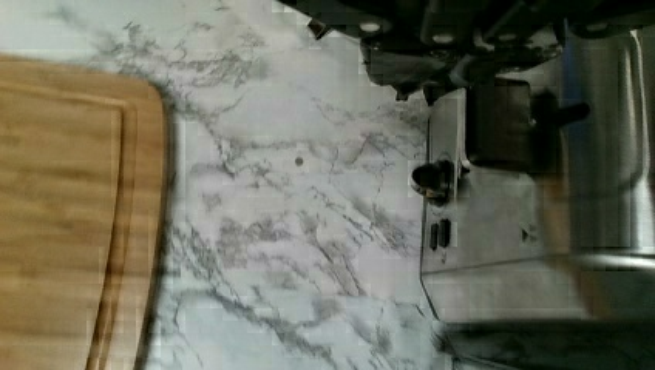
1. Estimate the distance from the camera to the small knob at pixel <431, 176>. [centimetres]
28.0 centimeters
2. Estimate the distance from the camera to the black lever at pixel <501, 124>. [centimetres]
18.9 centimeters
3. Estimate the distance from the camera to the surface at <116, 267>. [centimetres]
27.9 centimeters
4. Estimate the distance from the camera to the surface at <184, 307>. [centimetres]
29.5 centimeters
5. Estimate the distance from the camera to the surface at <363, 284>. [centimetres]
31.6 centimeters
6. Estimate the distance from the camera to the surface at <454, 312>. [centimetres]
26.3 centimeters
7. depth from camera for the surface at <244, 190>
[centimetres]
32.0 centimeters
